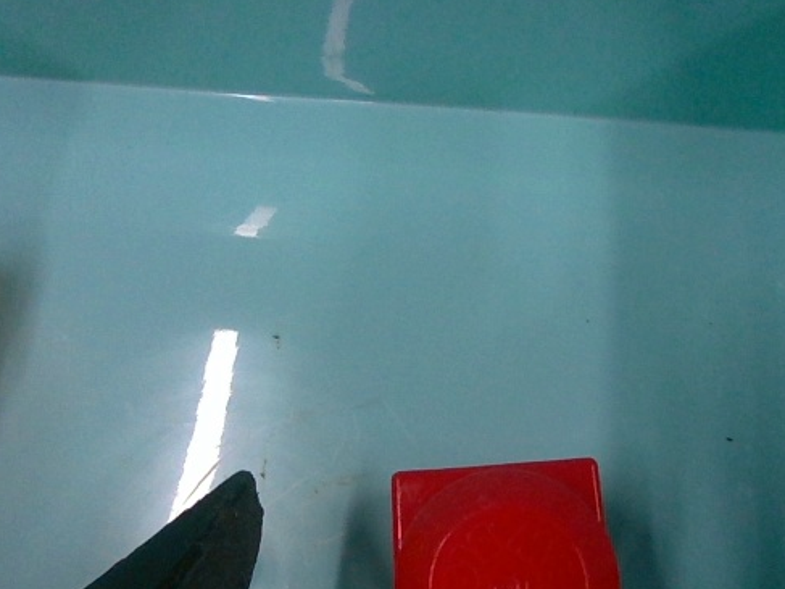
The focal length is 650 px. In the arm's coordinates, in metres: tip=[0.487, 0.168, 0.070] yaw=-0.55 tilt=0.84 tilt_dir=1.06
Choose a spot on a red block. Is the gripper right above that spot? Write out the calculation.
Red block: pixel (503, 583)
Where the gripper would land: (525, 501)
Error right in the picture: about -0.003 m
Error up in the picture: about -0.012 m
Picture right, in the arm's axes = (cos(yaw), sin(yaw)) = (cos(-0.55), sin(-0.55)) = (0.853, -0.523)
Picture up, in the arm's axes = (-sin(yaw), cos(yaw)) = (0.523, 0.853)
Move = error right * picture right + error up * picture up = -0.003 * (0.853, -0.523) + (-0.012) * (0.523, 0.853) = (-0.009, -0.009) m
Target = tip + move = (0.487, 0.168) + (-0.009, -0.009) = (0.478, 0.159) m
Length of the move = sqrt((-0.009)^2 + (-0.009)^2) = 0.013 m
Lined up (within 0.02 m)? 0.013 < 0.02, so yes
